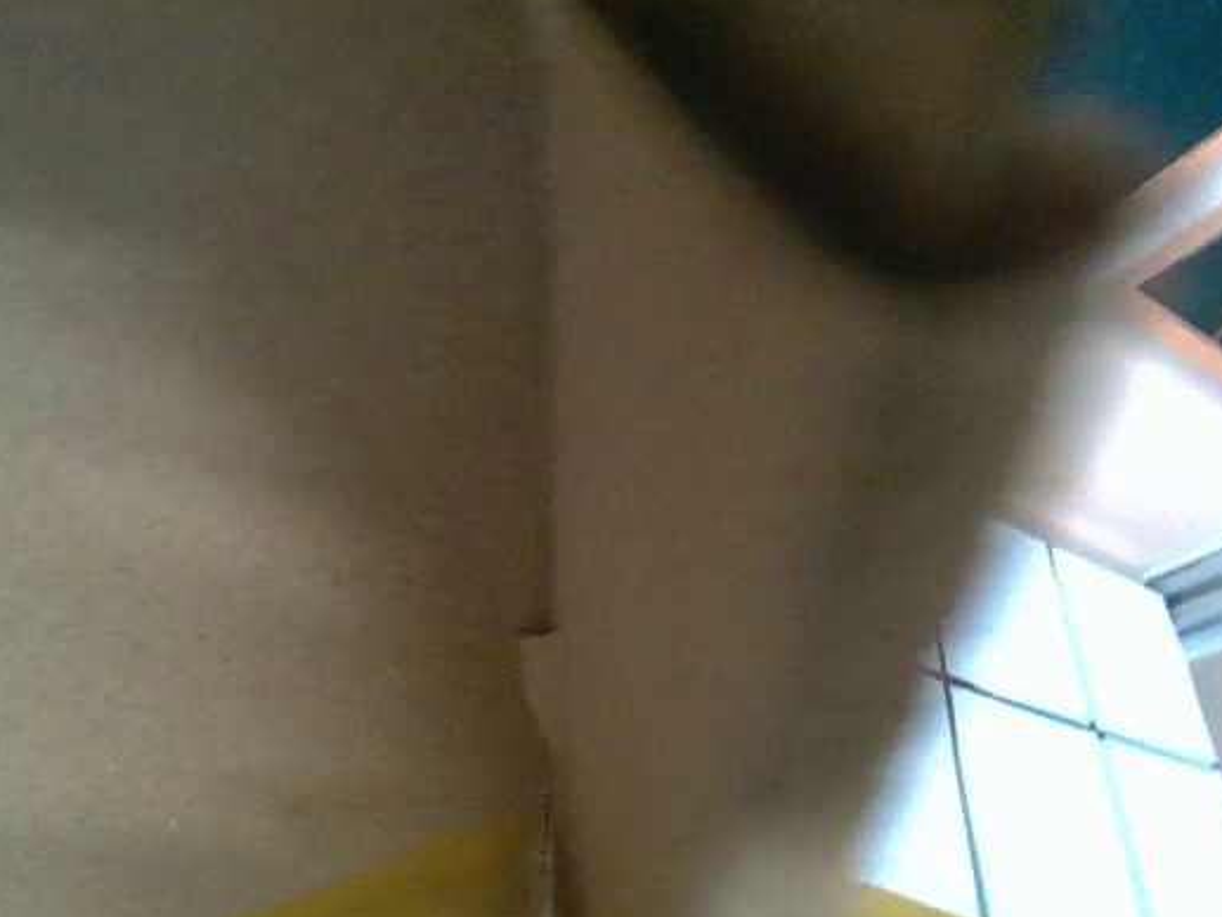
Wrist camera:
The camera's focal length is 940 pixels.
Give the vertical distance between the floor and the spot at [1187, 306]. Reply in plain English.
Its height is 11.6cm.
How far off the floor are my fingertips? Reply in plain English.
The drop is 14.5cm.
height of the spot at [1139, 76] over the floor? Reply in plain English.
Its height is 16.4cm.
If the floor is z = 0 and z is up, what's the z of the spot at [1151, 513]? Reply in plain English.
Its height is 2.4cm.
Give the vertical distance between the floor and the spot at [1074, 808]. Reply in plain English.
Its height is 0.0cm.
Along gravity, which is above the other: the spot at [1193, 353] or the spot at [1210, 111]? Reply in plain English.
It's the spot at [1210, 111].
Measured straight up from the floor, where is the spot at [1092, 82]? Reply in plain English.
It's 15.5cm up.
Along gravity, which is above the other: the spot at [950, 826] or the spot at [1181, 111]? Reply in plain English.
It's the spot at [1181, 111].
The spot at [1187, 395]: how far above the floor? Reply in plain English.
It's 8.6cm up.
